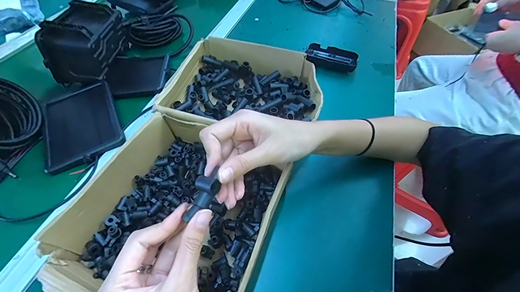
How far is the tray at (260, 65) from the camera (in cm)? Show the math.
Opposite edges: (164, 89), (319, 112)
True size ≈ 27.4 cm
Size in the image = √((319 − 164)² + (112 − 89)²) = 157 px
Focal length ≈ 240 px
Depth = focal length × true size / size in the image = 240 × 27.4 / 157 = 41.9 cm
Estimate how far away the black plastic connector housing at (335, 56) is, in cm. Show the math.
Opposite edges: (305, 52), (357, 63)
True size ≈ 11.6 cm
Size in the image = √((357 − 305)² + (63 − 52)²) = 53 px
Depth = focal length × true size / size in the image = 240 × 11.6 / 53 = 52.5 cm
